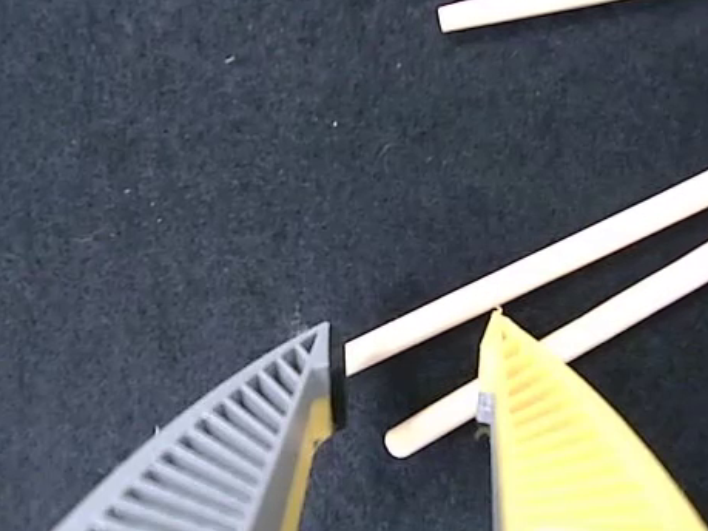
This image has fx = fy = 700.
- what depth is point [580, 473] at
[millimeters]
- 89 millimeters
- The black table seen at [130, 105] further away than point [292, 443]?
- yep
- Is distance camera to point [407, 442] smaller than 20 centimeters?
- yep
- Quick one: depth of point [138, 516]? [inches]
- 3.3 inches
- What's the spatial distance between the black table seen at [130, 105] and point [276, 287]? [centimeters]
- 4.7 centimeters
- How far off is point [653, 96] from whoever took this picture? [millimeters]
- 122 millimeters
